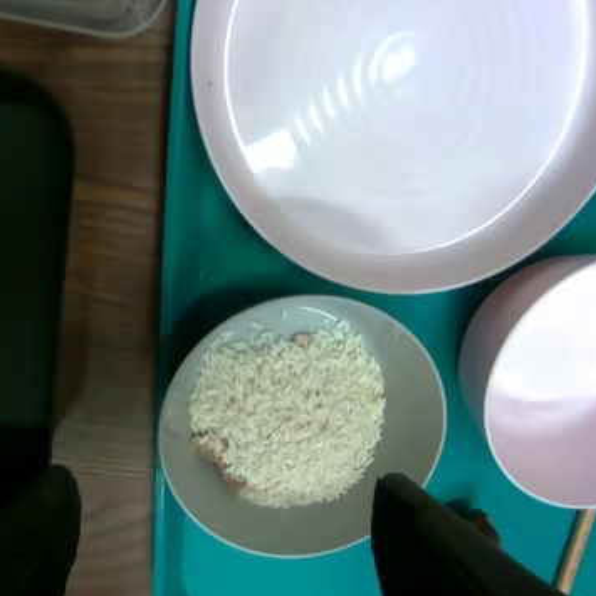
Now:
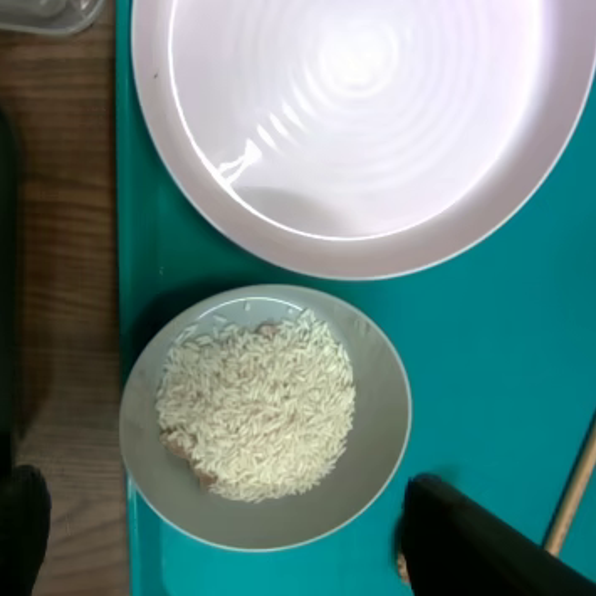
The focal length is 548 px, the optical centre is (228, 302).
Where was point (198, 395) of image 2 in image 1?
[232, 400]
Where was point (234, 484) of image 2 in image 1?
[262, 490]
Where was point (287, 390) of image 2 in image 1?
[320, 399]
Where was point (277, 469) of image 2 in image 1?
[307, 476]
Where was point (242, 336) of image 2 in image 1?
[277, 344]
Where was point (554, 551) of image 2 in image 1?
[569, 568]
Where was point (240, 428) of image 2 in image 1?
[272, 435]
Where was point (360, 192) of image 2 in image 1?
[401, 206]
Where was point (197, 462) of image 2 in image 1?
[227, 466]
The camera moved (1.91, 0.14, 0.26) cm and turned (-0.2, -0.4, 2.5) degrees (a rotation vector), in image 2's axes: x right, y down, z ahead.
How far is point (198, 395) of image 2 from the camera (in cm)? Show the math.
Match in image 1: (232, 400)
Lens distortion: small
Corrected for the turn = (232, 400) rotated by (0.2, 0.4, -2.5) degrees = (240, 398)
Disparity in x = 240 - 198 = 42 px
Pixels from centre = 240 - 228 = 12 px
Depth = (focal length * move right - pixels from centre * move ahead) / disparity = (548 * 1.91 - 12 * 0.26) / 42 = (1046.68 - 3.12) / 42 = 1043.56 / 42 = 24.8 cm
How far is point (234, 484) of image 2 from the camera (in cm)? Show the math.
Match in image 1: (262, 490)
Lens distortion: small
Corrected for the turn = (262, 490) rotated by (0.2, 0.4, -2.5) degrees = (274, 486)
Disparity in x = 274 - 234 = 40 px
Pixels from centre = 274 - 228 = 46 px
Depth = (focal length * move right - pixels from centre * move ahead) / disparity = (548 * 1.91 - 46 * 0.26) / 40 = (1046.68 - 11.96) / 40 = 1034.72 / 40 = 25.9 cm
